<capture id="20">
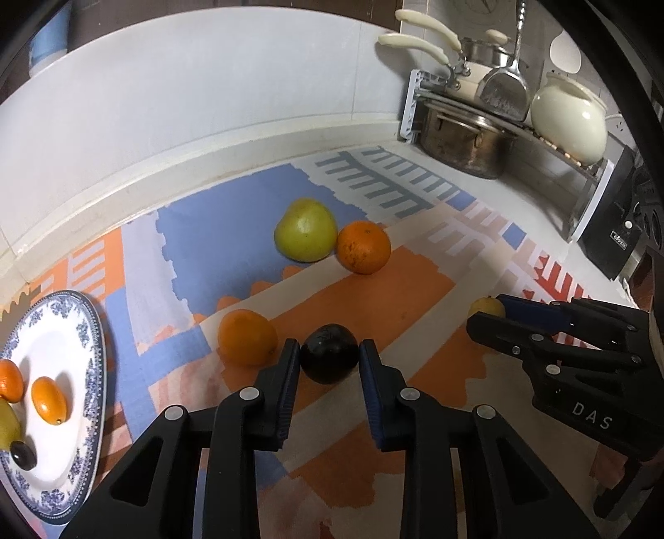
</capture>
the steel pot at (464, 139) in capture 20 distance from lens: 34.4 cm.
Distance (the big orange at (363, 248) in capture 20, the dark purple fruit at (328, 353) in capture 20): 9.2 cm.
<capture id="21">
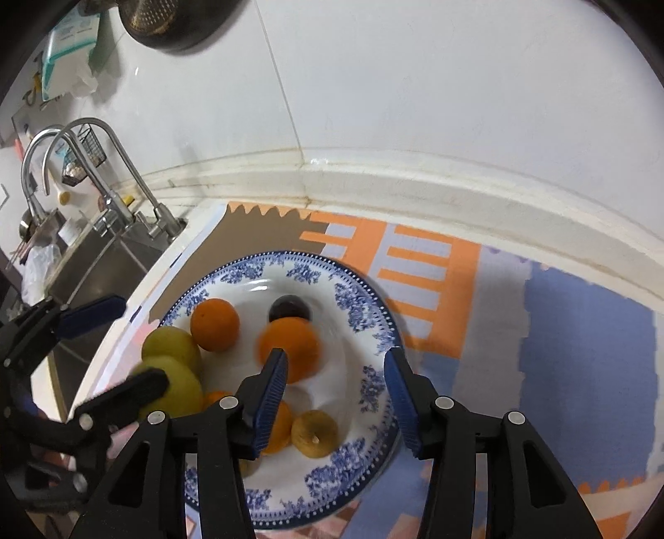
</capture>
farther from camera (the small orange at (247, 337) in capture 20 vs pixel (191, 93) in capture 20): Pixel (191, 93) in capture 20.
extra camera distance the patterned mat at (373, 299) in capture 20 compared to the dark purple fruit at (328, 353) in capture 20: 7.3 cm.
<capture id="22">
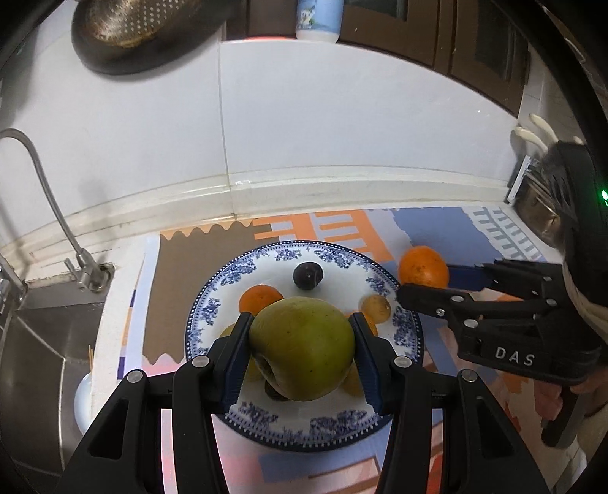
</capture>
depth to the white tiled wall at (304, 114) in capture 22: 26.0 cm.
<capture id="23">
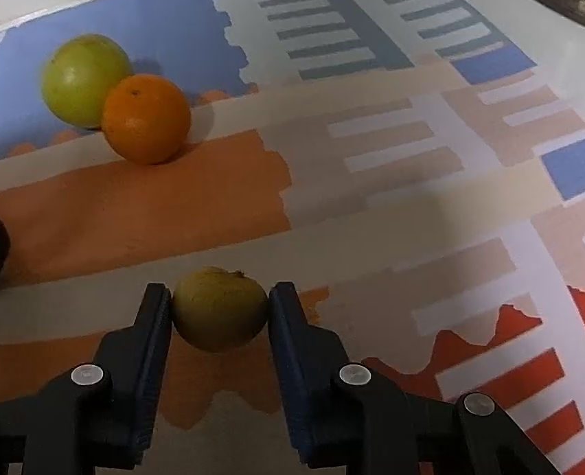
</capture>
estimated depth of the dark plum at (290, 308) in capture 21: 16.7 cm.
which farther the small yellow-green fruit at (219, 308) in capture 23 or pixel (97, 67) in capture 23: Pixel (97, 67) in capture 23.
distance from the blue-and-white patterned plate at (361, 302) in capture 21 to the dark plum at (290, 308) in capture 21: 4.8 cm.
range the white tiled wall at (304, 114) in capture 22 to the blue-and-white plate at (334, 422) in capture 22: 33.0 cm.
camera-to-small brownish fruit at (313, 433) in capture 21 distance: 11.7 cm.
